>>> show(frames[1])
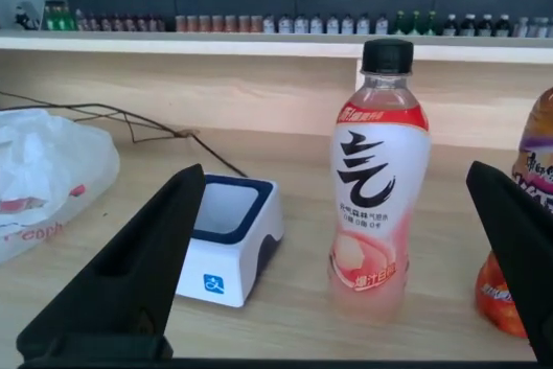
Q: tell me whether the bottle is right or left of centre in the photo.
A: right
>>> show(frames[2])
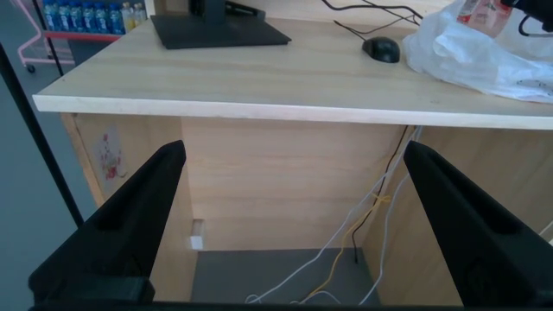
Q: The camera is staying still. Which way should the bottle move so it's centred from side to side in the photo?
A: right
